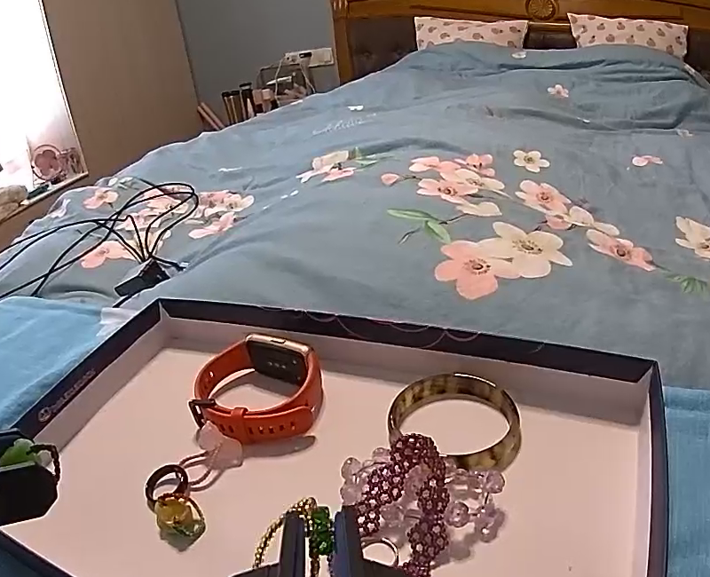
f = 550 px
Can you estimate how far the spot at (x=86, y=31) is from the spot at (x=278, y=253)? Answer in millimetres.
The distance is about 2297 mm.
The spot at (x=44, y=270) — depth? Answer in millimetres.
About 778 mm.
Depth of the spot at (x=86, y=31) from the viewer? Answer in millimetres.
It's about 2147 mm away.
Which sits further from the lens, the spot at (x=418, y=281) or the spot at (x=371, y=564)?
That's the spot at (x=418, y=281).
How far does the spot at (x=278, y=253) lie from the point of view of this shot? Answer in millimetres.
Looks like 572 mm.
